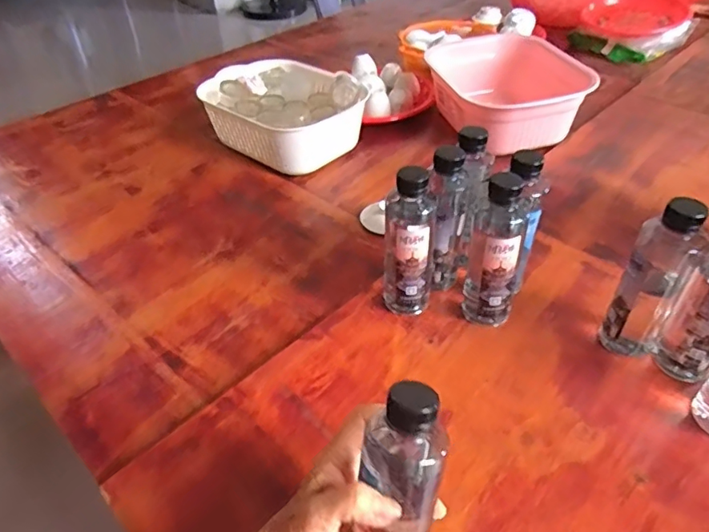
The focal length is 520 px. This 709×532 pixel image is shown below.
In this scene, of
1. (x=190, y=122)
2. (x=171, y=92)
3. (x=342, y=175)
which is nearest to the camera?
(x=342, y=175)

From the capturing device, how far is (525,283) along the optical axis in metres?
0.64

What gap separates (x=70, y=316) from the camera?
2.145ft

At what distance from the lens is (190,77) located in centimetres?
122.9

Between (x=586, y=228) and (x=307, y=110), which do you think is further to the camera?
(x=307, y=110)

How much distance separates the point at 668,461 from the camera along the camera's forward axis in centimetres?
46.4

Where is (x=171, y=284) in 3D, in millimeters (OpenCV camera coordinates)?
(-243, 24, 687)

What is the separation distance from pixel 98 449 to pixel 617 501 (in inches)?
18.44

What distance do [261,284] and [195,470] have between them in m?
0.27

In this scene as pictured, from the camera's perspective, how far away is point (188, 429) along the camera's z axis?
499mm

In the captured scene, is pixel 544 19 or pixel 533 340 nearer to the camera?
pixel 533 340

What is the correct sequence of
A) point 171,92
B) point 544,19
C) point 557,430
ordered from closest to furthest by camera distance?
point 557,430 < point 171,92 < point 544,19

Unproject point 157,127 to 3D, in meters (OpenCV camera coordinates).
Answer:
(-0.393, -0.276, 1.030)

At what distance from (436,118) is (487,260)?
565mm

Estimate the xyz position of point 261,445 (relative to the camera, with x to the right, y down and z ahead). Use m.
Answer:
(-0.088, 0.170, 0.491)

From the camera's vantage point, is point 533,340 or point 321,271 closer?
point 533,340

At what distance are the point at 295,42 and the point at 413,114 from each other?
1.838ft

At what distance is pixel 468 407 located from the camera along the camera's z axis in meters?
0.51

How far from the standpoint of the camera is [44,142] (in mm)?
1000

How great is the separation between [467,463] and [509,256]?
202mm

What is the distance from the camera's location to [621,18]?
125.7cm

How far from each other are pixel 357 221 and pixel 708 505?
20.57 inches

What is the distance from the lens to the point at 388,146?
0.95m
